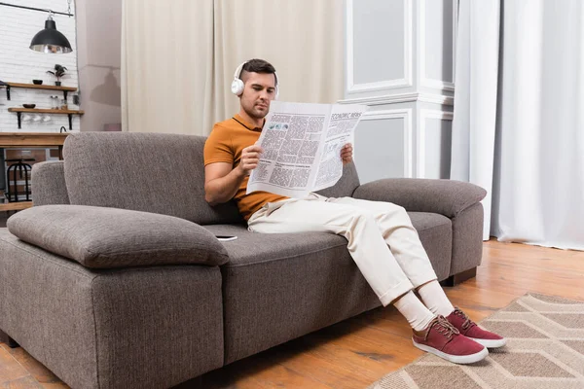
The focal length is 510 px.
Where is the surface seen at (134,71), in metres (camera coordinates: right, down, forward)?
(-1.76, -1.38, 5.68)

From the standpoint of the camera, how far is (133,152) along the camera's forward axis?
5.94 ft

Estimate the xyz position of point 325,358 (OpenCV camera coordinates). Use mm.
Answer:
(101, 493, 1524)

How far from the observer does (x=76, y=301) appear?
3.62 ft

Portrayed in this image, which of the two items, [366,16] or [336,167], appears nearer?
[336,167]

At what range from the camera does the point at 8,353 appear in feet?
5.16

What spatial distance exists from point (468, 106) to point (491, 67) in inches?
10.9

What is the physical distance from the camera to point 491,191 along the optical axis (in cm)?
331

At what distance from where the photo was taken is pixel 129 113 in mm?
5797

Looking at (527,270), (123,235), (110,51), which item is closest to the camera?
(123,235)

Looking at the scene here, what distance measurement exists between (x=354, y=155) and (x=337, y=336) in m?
1.89

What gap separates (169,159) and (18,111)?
4493 millimetres

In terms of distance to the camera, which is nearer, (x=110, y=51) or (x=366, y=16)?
(x=366, y=16)

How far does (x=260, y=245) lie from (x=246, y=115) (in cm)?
66

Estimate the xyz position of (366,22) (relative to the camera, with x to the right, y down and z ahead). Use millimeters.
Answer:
(481, -1109, 3275)

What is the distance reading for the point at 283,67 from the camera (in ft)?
13.1

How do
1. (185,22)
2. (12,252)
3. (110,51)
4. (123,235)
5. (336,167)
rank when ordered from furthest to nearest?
(110,51) → (185,22) → (336,167) → (12,252) → (123,235)

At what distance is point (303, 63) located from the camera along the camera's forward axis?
3.88m

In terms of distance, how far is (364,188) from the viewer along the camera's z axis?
2389 millimetres

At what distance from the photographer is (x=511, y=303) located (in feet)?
6.52

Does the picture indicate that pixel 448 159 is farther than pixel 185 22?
No

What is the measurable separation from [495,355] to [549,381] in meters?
0.18

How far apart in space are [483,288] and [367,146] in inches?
54.0
